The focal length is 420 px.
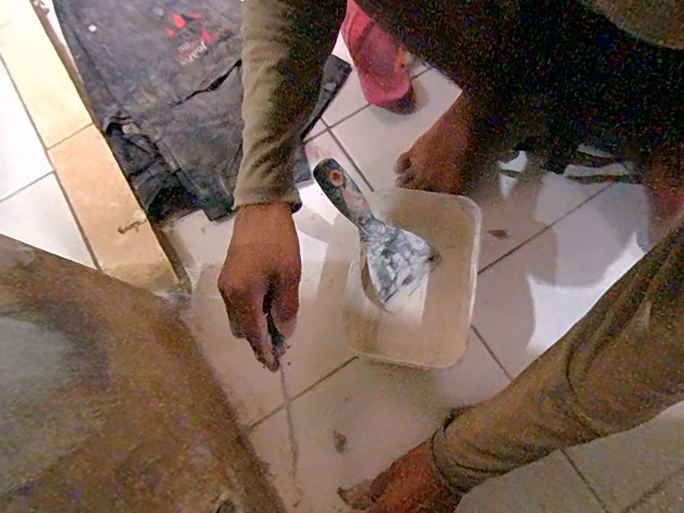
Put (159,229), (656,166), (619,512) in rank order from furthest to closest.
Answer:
1. (159,229)
2. (656,166)
3. (619,512)

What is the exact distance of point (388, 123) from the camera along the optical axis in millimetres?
625

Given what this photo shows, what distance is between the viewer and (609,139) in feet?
1.706

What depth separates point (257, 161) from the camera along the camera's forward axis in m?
0.365

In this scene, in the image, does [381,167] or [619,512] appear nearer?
[619,512]

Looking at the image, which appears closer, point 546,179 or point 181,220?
point 546,179

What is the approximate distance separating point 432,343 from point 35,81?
84.1 cm

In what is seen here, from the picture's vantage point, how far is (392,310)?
52.5cm

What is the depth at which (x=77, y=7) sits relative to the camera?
0.776 metres

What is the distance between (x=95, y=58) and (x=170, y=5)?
5.87 inches

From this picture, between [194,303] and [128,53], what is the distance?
0.431 metres

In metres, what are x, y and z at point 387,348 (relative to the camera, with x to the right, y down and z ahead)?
(0.057, 0.113, 0.517)

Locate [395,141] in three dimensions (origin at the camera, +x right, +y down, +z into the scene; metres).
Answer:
(0.082, -0.173, 0.628)

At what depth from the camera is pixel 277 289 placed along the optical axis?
0.377m

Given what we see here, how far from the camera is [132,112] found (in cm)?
67.0

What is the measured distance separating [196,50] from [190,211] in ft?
0.888

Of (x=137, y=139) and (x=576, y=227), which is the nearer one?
(x=576, y=227)

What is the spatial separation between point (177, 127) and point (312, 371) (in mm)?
400

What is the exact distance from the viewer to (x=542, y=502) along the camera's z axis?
1.467ft

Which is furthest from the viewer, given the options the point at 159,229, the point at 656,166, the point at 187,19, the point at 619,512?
the point at 187,19

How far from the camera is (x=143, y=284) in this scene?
56.2 cm

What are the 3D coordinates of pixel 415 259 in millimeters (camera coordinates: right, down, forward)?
(92, 4, 516)

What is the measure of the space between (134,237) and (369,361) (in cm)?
35.2
